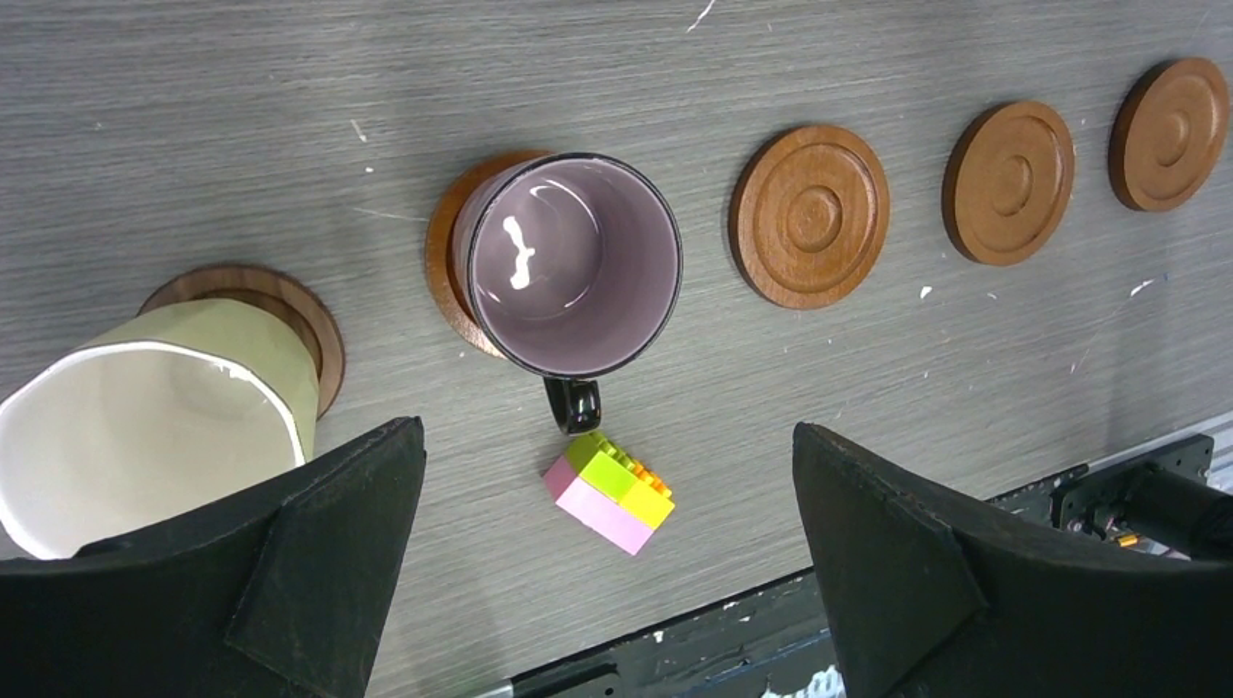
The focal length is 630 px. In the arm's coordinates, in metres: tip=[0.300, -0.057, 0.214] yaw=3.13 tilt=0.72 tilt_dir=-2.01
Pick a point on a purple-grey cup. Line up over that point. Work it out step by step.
Purple-grey cup: at (567, 236)
Going straight down, the gripper lands at: (511, 336)
Error right in the picture ≈ 0.048 m
Error up in the picture ≈ 0.036 m
Picture right, in the arm's axes = (cos(yaw), sin(yaw)) = (cos(3.13), sin(3.13)) = (-1.000, 0.012)
Picture up, in the arm's axes = (-sin(yaw), cos(yaw)) = (-0.012, -1.000)
Move = error right × picture right + error up × picture up = 0.048 × (-1.000, 0.012) + 0.036 × (-0.012, -1.000) = (-0.048, -0.035) m
Goal = tip + move = (0.300, -0.057) + (-0.048, -0.035) = (0.252, -0.092) m
Length of the move = √((-0.048)² + (-0.035)²) = 0.059 m
Lined up to begin with (within 0.02 m)? 0.059 ≥ 0.02, so no
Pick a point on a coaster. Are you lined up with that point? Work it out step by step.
Coaster: at (810, 199)
Going straight down, the gripper lands at: (511, 336)
Error right in the picture ≈ 0.197 m
Error up in the picture ≈ 0.055 m
Picture right, in the arm's axes = (cos(yaw), sin(yaw)) = (cos(3.13), sin(3.13)) = (-1.000, 0.012)
Picture up, in the arm's axes = (-sin(yaw), cos(yaw)) = (-0.012, -1.000)
Move = error right × picture right + error up × picture up = 0.197 × (-1.000, 0.012) + 0.055 × (-0.012, -1.000) = (-0.198, -0.053) m
Goal = tip + move = (0.300, -0.057) + (-0.198, -0.053) = (0.102, -0.110) m
Length of the move = √((-0.198)² + (-0.053)²) = 0.205 m
Lined up (within 0.02 m)? 0.205 ≥ 0.02, so no
